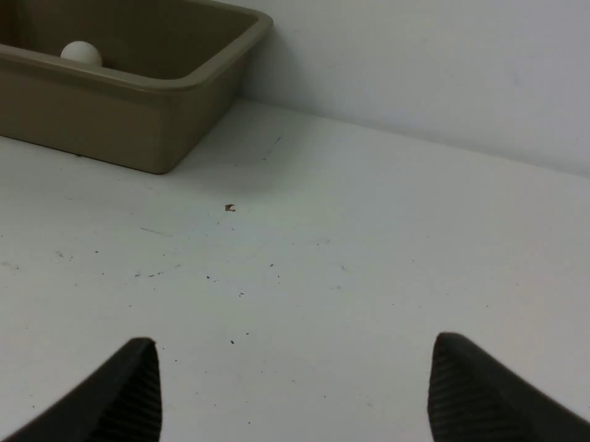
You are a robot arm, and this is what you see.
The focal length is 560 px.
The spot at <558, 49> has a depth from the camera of 0.516 m.
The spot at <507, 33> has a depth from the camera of 0.519 m.
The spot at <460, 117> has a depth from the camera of 0.572 m.
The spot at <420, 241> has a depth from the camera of 0.434 m.
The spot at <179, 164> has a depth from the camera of 0.479 m.
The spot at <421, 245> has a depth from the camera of 0.429 m.
